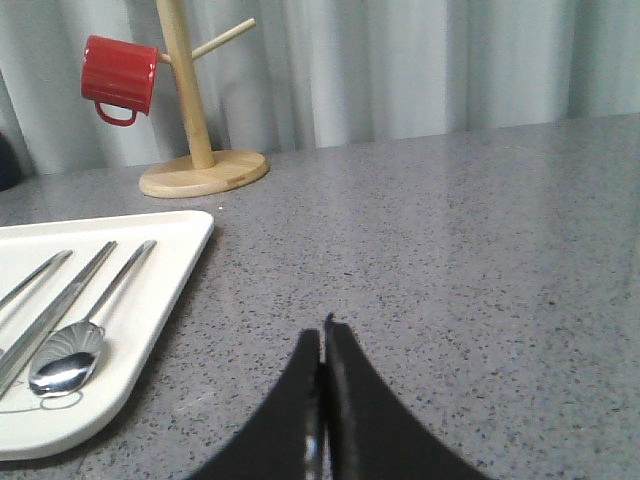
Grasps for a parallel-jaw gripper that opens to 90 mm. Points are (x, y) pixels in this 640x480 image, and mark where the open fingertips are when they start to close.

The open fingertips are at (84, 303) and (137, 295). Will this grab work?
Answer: Yes

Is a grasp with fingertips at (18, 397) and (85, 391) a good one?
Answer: No

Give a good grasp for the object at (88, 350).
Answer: [[85, 306], [130, 299]]

